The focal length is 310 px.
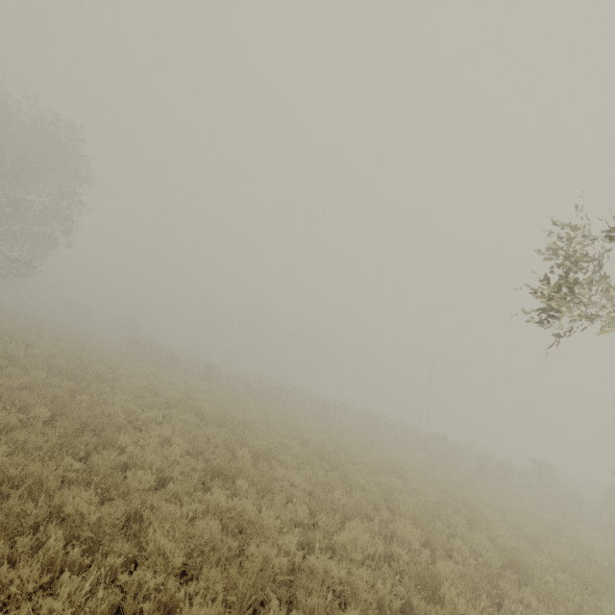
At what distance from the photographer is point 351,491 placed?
959 centimetres

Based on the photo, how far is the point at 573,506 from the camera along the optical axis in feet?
60.2

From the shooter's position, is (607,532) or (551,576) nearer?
(551,576)

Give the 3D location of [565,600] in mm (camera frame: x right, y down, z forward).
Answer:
(5188, 5884, 6184)

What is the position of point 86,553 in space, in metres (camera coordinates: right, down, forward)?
(-3.02, 3.35, 4.19)

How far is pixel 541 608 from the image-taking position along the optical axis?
5750mm

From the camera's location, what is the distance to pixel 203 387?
20219mm

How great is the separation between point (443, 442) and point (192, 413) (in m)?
23.2

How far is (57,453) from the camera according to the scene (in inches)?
223

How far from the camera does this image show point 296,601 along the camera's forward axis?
4.37m

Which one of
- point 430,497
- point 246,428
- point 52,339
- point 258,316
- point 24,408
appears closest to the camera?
point 24,408

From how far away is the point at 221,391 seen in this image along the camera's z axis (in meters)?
21.4

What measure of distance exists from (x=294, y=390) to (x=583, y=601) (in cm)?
2887

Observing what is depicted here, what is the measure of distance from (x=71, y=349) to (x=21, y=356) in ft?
24.9

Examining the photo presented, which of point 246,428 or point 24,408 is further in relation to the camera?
point 246,428

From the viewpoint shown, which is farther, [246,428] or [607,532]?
[607,532]

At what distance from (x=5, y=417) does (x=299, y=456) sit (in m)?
8.24

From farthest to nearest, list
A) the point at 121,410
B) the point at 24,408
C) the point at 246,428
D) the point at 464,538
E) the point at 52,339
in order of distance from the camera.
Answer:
the point at 52,339 → the point at 246,428 → the point at 121,410 → the point at 464,538 → the point at 24,408

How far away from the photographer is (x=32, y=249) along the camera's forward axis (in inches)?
1106

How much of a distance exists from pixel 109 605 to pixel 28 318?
34.9 meters

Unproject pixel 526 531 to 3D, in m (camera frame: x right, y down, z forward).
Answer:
(7.65, 7.86, 10.77)

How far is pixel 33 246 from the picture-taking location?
2859cm
